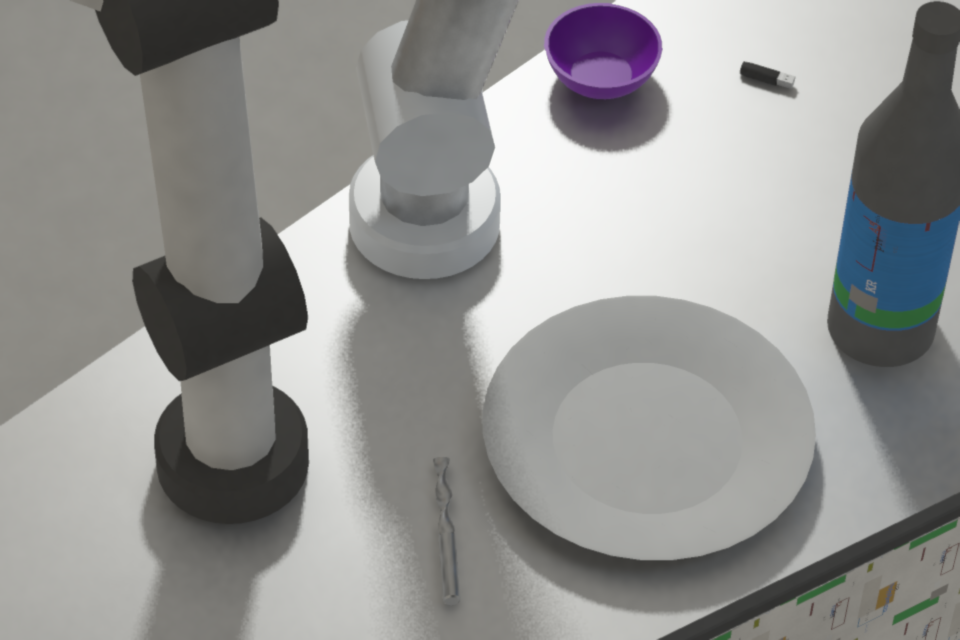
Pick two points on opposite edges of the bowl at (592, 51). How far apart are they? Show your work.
Physical span ≈ 8.7 cm
Opposite edges: (545, 51), (662, 51)
Span in pixels = 662 − 545 = 117 px
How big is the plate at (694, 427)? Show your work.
Physical span ≈ 22.3 cm
Opposite edges: (483, 427), (814, 427)
Span in pixels = 814 − 483 = 331 px
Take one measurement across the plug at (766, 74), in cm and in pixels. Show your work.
Physical span ≈ 4.1 cm
Opposite edges: (740, 67), (793, 83)
Span in pixels = √((793 − 740)² + (83 − 67)²) = 55 px
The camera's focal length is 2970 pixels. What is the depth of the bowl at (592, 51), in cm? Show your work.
Distance = focal length × physical span ÷ span in pixels = 2970 × 8.7 ÷ 117 = 220.8 cm
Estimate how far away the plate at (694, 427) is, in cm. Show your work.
Distance = focal length × physical span ÷ span in pixels = 2970 × 22.3 ÷ 331 = 200.1 cm
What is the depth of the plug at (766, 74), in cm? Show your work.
Distance = focal length × physical span ÷ span in pixels = 2970 × 4.1 ÷ 55 = 221.4 cm
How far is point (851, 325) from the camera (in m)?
2.038
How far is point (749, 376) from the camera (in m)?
2.034
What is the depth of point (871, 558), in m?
1.406
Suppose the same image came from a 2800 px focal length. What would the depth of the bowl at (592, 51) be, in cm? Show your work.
Distance = focal length × physical span ÷ span in pixels = 2800 × 8.7 ÷ 117 = 208.2 cm
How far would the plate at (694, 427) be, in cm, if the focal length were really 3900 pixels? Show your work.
Distance = focal length × physical span ÷ span in pixels = 3900 × 22.3 ÷ 331 = 262.7 cm
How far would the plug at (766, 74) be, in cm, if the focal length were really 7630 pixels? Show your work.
Distance = focal length × physical span ÷ span in pixels = 7630 × 4.1 ÷ 55 = 568.8 cm
